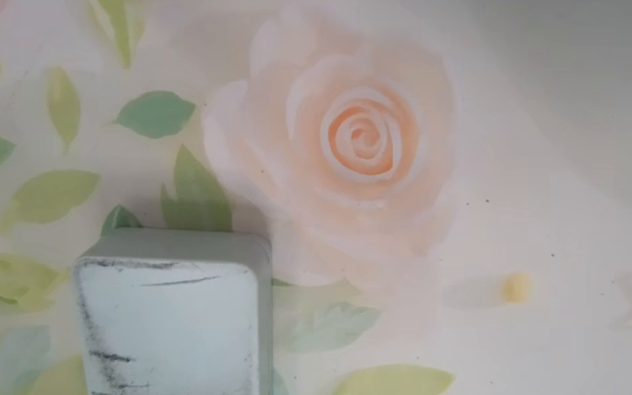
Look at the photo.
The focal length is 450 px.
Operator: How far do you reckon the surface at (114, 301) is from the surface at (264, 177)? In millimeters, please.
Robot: 63 mm or so.
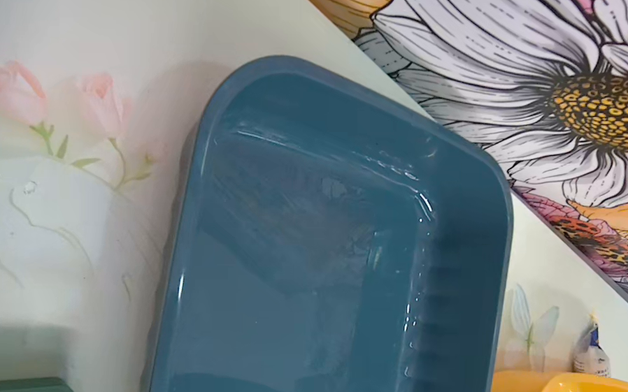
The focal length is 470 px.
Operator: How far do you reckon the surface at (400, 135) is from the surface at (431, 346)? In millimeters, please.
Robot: 170 mm or so.
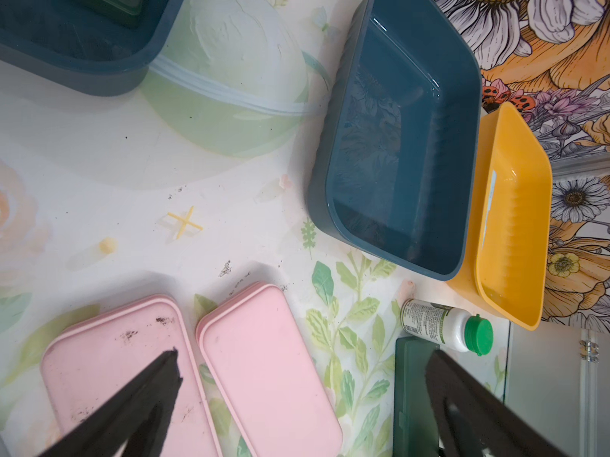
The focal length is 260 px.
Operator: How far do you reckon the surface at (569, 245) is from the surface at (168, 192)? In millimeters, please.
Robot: 901 mm or so.
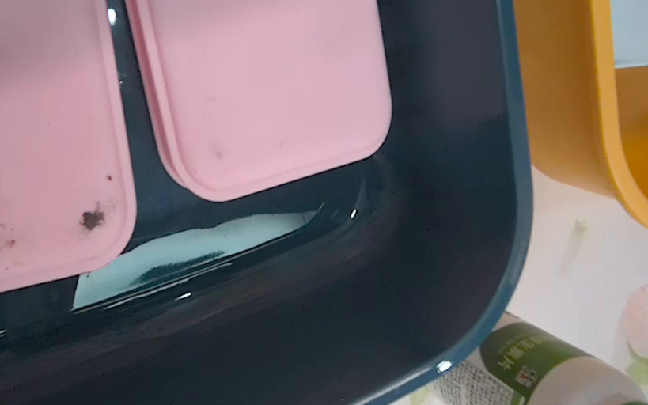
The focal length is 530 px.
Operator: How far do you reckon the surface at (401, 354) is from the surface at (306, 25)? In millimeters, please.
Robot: 112 mm or so.
